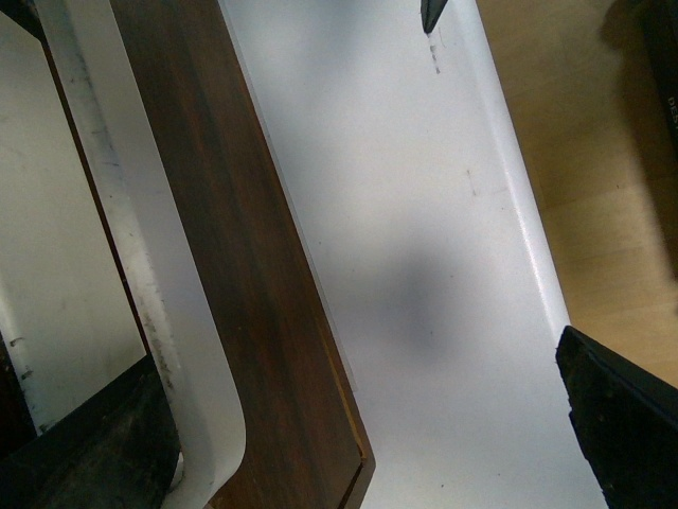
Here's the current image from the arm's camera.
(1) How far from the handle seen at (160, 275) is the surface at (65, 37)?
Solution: Roughly 5 centimeters in a straight line.
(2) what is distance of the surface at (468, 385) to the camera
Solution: 25 centimeters from the camera.
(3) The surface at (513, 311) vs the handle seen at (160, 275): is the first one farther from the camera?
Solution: Yep
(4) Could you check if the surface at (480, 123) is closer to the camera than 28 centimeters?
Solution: Yep
